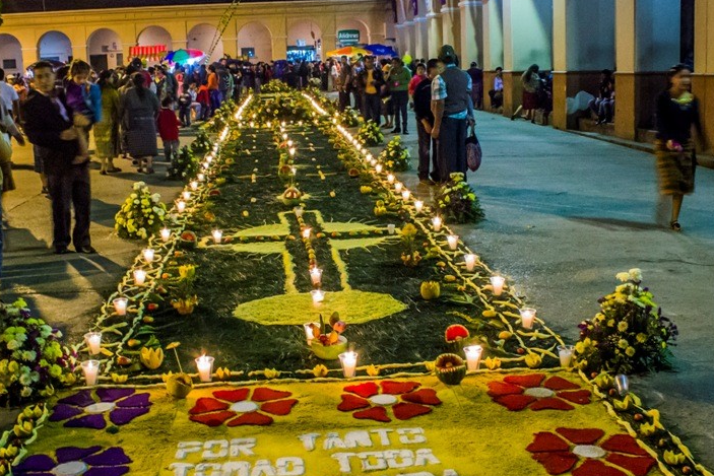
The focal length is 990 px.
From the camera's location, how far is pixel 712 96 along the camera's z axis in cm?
1487

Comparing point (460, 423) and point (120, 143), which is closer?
point (460, 423)

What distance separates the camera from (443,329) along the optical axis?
21.9ft

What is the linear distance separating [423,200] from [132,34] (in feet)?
166

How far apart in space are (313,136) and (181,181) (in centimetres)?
753

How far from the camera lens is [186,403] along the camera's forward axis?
5349mm

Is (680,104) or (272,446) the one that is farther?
(680,104)

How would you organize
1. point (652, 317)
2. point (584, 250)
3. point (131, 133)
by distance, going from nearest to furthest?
point (652, 317) < point (584, 250) < point (131, 133)

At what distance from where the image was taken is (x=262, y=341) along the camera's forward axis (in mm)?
6496

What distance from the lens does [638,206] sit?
37.2 feet

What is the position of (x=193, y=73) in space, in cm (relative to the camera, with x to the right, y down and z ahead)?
(-603, -607, 3616)

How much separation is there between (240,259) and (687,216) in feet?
15.7

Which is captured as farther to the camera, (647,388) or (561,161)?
(561,161)

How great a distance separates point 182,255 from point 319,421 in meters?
4.67

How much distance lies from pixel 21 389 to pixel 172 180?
10.3 m

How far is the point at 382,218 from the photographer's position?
11241mm

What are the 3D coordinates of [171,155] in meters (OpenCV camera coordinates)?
(-3.39, -1.50, 17.90)

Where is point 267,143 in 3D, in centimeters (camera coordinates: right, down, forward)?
(-194, -205, 2136)

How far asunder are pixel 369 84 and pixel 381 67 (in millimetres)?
4656

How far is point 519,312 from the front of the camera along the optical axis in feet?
22.9

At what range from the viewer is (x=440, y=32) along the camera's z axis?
127ft

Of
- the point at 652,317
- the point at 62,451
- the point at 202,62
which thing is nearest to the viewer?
the point at 62,451

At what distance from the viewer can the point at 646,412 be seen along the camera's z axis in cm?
489
